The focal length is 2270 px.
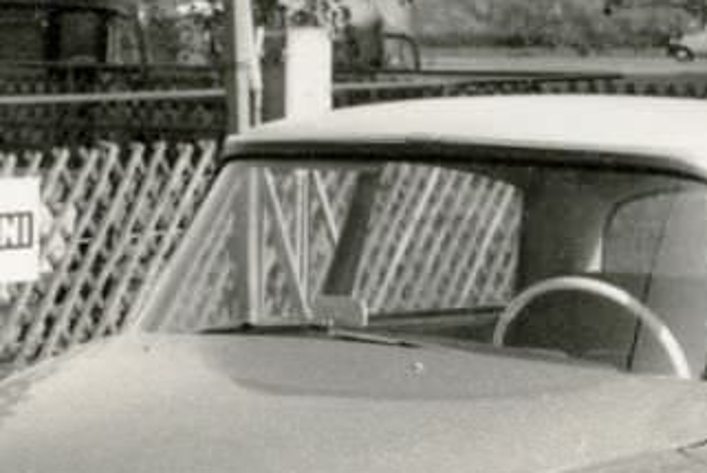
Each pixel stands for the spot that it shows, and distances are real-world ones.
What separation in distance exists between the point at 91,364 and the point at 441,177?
0.88 m

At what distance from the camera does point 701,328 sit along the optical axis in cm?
446

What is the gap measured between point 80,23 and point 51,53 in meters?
0.51

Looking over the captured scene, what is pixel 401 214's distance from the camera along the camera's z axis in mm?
5464

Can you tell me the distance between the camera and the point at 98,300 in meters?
11.2

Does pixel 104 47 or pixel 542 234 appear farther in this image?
pixel 104 47

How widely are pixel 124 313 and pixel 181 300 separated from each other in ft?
21.1

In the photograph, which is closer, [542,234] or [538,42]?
[542,234]

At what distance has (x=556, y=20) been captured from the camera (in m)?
70.7

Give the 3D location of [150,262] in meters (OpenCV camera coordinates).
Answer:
(-1.05, 0.14, 11.79)

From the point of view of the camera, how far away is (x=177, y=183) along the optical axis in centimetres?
1135

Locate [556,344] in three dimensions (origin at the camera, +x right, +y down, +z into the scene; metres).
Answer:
(0.41, 0.22, 4.54)

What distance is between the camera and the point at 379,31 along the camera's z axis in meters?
28.2

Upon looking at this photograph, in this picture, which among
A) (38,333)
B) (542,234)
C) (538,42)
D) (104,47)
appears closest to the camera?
(542,234)

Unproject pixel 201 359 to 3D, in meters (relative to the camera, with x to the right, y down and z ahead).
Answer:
(-0.31, 0.25, 4.65)

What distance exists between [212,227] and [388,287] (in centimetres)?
46

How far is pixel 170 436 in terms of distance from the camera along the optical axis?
416 cm

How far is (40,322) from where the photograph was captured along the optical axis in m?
10.9

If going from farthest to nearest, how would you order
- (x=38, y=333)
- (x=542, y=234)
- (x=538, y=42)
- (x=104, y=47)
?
1. (x=538, y=42)
2. (x=104, y=47)
3. (x=38, y=333)
4. (x=542, y=234)

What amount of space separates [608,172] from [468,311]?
0.50 meters

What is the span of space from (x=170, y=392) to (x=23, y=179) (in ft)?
15.5

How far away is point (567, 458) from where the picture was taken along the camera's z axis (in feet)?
13.5
